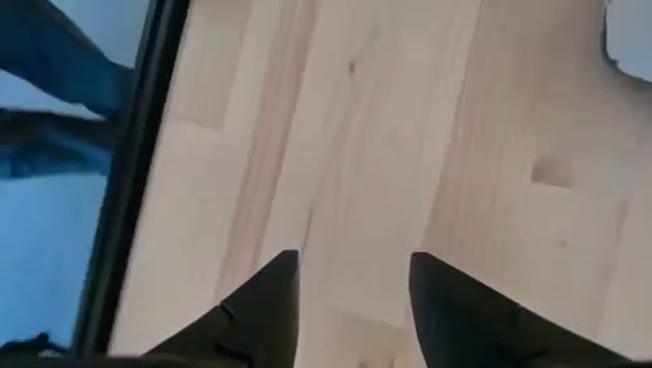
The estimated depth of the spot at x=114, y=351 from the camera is 28 centimetres.
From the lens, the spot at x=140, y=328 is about 28 centimetres away.
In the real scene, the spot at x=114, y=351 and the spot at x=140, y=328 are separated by 3 centimetres, point to point.
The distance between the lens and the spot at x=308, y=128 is 26 centimetres.
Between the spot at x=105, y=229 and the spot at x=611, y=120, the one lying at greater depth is the spot at x=105, y=229.
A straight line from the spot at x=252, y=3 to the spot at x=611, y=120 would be 22 centimetres long.
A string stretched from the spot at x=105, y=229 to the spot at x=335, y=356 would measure 18 centimetres.
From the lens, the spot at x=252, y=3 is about 28 centimetres away.
